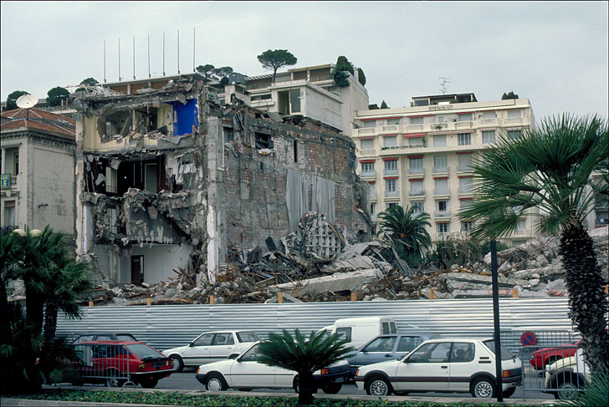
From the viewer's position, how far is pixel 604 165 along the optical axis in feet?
38.8

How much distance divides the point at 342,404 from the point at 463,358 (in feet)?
11.2

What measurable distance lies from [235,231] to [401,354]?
22.0m

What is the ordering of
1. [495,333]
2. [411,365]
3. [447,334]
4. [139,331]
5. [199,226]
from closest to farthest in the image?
[495,333] → [411,365] → [447,334] → [139,331] → [199,226]

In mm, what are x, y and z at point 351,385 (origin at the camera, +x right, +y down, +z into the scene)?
(1243, 4798, 18484)

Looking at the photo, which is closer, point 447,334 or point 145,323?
point 447,334

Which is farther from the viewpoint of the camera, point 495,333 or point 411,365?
point 411,365

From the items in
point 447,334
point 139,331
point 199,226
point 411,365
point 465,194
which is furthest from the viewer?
point 465,194

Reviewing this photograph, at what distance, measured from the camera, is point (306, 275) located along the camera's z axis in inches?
1389

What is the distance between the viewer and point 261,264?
3781 centimetres

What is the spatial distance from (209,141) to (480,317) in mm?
19278

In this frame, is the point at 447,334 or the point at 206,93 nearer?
the point at 447,334

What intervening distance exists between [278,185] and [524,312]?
2156 cm

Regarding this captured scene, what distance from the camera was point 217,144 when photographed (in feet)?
121

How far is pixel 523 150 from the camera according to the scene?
1222 centimetres

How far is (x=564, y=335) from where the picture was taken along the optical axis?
17641 mm

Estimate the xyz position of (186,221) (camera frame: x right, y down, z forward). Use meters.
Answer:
(-6.34, 0.94, 37.66)

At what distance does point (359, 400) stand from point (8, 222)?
127 feet

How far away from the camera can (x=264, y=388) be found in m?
16.7

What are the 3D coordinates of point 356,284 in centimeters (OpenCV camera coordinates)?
(225, 349, 3023)

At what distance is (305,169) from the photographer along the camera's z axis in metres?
43.5

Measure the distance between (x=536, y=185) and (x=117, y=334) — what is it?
14.3 metres

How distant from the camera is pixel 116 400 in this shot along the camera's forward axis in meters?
13.5
